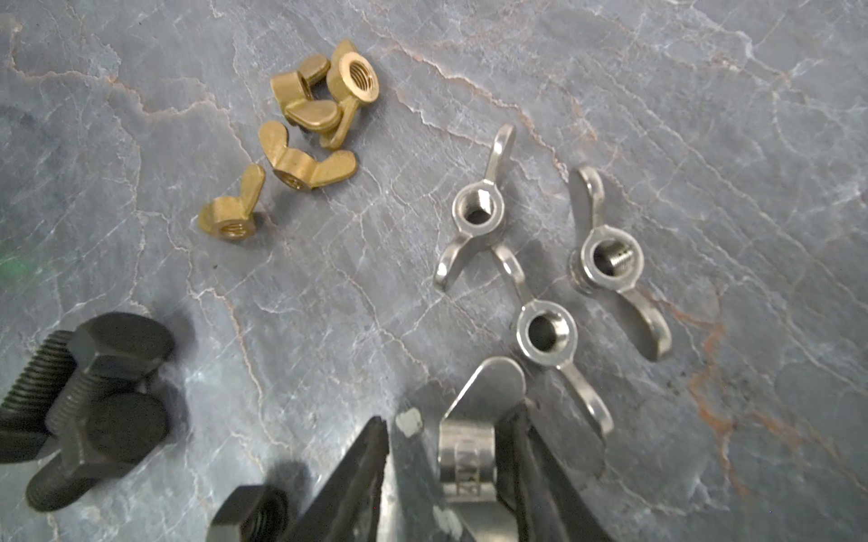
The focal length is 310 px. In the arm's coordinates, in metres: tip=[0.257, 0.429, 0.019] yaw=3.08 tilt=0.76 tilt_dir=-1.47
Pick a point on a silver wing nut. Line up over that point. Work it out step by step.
Silver wing nut: pixel (464, 456)
Spot straight below the gripper: (442, 438)
Offset right in the image ~ 0.007 m
Offset up in the image ~ -0.002 m
Image right, in the arm's axes = (cos(yaw), sin(yaw)) = (cos(3.08), sin(3.08)) = (-0.998, 0.062)
Image up, in the arm's axes = (-sin(yaw), cos(yaw)) = (-0.062, -0.998)
Move = offset right * image right + offset up * image up = 0.007 * (-0.998, 0.062) + (-0.002) * (-0.062, -0.998) = (-0.007, 0.002) m
New position = tip + move = (0.257, 0.429) + (-0.007, 0.002) = (0.250, 0.431) m
Length of the move = sqrt((-0.007)**2 + 0.002**2) = 0.007 m
Already lined up (within 0.02 m)? 0.007 < 0.02, so yes
